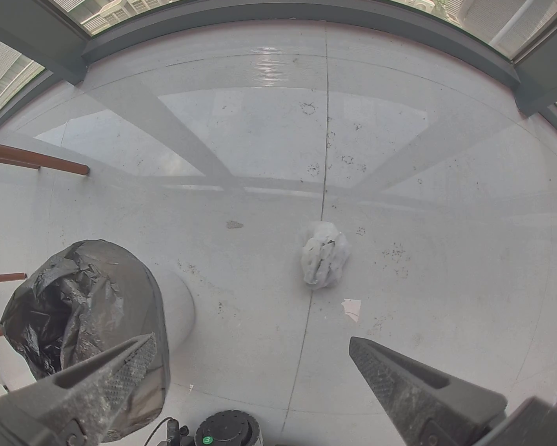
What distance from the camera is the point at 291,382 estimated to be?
13.53 inches

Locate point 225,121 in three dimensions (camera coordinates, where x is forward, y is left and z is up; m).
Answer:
(0.368, 0.099, 0.199)

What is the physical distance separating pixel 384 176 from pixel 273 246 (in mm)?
238

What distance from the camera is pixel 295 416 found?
1.108ft

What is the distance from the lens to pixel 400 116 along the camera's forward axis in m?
0.347

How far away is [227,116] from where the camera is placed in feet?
1.208

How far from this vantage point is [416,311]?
0.334 metres

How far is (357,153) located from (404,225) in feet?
0.499

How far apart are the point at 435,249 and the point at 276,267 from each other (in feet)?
0.996

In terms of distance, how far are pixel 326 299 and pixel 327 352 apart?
111 millimetres

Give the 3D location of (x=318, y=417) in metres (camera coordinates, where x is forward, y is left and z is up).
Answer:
(0.334, -0.103, -0.426)

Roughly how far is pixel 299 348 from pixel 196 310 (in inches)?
8.48

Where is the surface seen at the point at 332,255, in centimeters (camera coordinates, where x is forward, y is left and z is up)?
(27.3, -7.3, -4.3)

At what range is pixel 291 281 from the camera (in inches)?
13.94

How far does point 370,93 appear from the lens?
1.157 feet

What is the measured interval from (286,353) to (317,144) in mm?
397

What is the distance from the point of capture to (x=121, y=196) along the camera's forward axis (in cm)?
37.1

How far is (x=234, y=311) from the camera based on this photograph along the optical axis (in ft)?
1.167
